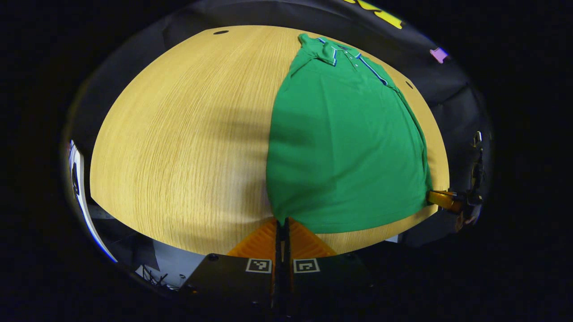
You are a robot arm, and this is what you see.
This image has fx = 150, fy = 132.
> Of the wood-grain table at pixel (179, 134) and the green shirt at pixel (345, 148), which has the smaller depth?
wood-grain table
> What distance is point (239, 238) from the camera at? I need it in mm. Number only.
126
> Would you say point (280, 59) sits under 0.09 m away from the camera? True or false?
False.
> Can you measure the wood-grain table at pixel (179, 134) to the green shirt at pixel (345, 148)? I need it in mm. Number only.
210
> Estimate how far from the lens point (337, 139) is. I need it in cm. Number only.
17.6
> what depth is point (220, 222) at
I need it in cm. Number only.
12.5
